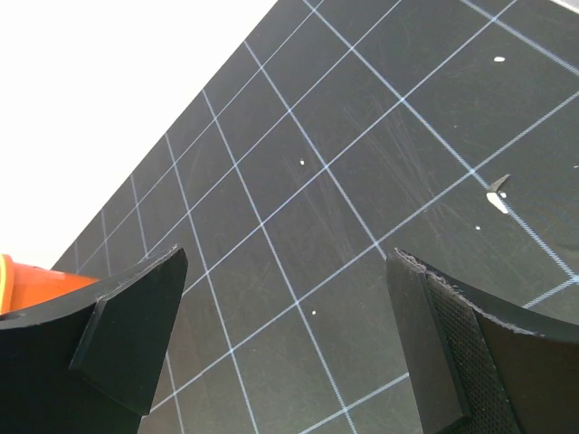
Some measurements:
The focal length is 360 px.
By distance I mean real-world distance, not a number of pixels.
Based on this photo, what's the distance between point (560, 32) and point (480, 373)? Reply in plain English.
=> 33.7 centimeters or so.
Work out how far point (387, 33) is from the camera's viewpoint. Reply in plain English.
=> About 39.6 centimeters from the camera.
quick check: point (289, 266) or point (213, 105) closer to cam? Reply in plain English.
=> Point (289, 266), by the look of it.
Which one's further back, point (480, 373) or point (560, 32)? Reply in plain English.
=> Point (560, 32).
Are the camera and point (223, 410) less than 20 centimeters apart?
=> No.
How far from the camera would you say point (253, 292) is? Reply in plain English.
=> Estimated at 40.8 centimeters.
